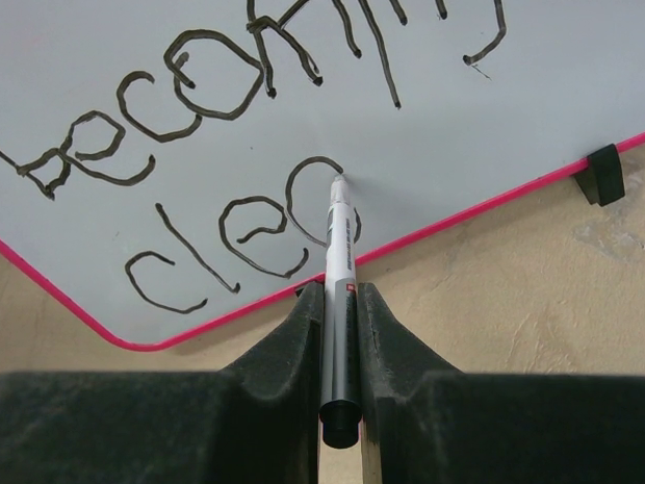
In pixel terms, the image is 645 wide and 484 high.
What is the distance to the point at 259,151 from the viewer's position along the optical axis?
0.205 m

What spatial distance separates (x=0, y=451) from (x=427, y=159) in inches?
7.66

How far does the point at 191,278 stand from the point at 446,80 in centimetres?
16.2

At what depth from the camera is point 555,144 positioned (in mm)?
200

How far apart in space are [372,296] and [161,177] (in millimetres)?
131

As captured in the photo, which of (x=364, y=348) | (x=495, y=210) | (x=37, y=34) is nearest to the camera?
(x=364, y=348)

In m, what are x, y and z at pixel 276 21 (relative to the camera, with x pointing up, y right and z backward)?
(0.084, -0.017, -0.174)

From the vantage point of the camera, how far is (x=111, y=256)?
23.9 cm

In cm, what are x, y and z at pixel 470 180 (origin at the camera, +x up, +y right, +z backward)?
(2.9, 7.1, -21.2)

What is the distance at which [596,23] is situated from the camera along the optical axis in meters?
0.170

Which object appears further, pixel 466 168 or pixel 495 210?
pixel 495 210

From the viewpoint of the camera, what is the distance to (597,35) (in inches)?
6.80

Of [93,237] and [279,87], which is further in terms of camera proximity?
[93,237]

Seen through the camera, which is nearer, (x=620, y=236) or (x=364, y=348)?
(x=364, y=348)

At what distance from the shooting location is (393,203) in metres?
0.219

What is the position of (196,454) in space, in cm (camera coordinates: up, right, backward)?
(-1.5, -0.9, -3.2)

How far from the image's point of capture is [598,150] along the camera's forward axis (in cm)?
20.1

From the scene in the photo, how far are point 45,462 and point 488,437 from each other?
0.102 feet

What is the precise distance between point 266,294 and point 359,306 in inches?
5.27

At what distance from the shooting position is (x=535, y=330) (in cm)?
22.8

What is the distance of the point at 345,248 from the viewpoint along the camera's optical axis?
0.162 meters

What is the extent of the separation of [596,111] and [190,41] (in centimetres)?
17.3

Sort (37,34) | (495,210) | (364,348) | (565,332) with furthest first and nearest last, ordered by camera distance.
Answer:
(495,210), (565,332), (37,34), (364,348)
